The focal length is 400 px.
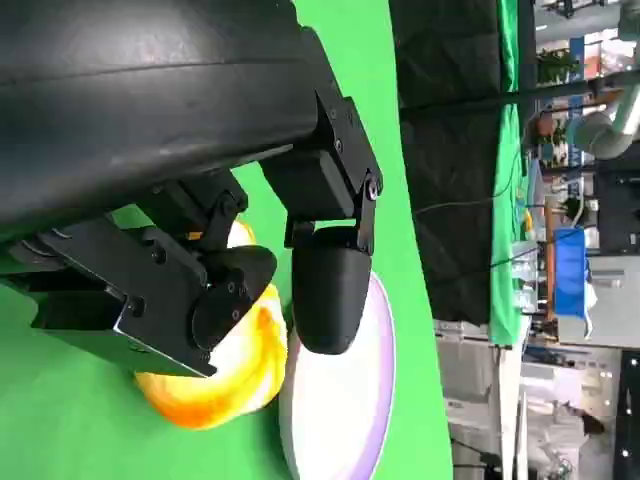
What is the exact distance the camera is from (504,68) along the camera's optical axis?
0.818 metres

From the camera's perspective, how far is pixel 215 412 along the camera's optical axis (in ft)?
0.550

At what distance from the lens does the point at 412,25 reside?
0.838 metres

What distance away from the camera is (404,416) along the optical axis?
52.0cm

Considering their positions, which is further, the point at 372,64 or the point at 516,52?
the point at 516,52

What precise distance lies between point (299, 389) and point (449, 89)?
774 mm

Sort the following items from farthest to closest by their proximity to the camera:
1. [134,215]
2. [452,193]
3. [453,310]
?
[453,310]
[452,193]
[134,215]

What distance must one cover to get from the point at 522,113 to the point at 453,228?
0.340 m

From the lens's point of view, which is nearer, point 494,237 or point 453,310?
point 494,237

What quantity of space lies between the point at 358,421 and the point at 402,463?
186mm

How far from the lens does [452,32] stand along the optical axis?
0.811m

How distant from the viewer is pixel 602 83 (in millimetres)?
714

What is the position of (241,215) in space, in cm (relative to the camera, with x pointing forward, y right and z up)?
(24.9, -5.3, 1.6)

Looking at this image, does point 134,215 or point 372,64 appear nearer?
point 134,215

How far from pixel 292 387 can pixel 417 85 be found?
804mm

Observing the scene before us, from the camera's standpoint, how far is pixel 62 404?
0.153 meters

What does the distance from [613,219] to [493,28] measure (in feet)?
6.154

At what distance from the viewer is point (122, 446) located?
0.574 ft

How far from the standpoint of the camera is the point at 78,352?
159 mm

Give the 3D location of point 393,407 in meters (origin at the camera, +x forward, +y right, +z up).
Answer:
(0.485, 0.084, -0.206)

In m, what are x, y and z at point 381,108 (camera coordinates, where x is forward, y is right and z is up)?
(0.479, 0.068, 0.163)

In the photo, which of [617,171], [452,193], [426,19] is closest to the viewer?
[426,19]

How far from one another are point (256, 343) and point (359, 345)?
0.227 metres
